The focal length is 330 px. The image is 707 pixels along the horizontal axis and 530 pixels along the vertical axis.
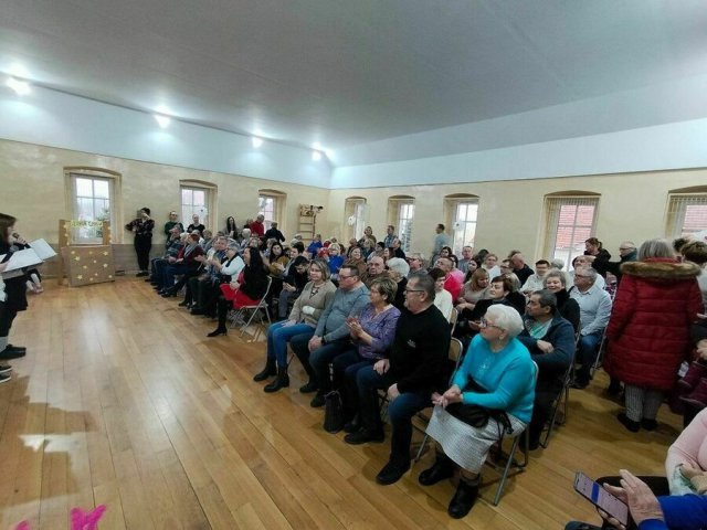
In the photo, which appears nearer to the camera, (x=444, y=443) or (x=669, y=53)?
(x=444, y=443)

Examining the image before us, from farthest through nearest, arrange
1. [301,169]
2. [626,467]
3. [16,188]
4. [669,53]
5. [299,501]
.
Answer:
[301,169] → [16,188] → [669,53] → [626,467] → [299,501]

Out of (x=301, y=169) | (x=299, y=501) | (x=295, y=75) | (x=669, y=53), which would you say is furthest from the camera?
(x=301, y=169)

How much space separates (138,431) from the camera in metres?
2.40

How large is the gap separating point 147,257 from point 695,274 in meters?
9.80

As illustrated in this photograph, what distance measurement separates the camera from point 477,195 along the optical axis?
25.3ft

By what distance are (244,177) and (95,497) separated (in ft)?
30.2

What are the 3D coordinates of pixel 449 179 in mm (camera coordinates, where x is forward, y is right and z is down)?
(8305, 2441, -2187)

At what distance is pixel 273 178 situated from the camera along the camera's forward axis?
10484 mm

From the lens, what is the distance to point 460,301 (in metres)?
3.73

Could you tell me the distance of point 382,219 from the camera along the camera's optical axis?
1005 centimetres

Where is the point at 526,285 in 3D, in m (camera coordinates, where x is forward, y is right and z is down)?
(4.23, 2.25, 0.27)

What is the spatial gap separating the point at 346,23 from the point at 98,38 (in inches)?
140

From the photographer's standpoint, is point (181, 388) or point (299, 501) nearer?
point (299, 501)

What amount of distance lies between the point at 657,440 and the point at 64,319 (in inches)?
272

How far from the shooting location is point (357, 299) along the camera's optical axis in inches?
114

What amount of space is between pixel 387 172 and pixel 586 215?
5338 mm

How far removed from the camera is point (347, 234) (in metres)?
11.6

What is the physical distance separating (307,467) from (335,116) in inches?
268

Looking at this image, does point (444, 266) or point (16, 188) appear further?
point (16, 188)

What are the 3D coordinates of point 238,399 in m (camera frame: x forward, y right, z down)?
(2.89, -1.03, 1.19)

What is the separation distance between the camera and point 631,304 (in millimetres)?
2572

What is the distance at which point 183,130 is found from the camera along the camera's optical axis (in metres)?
8.62
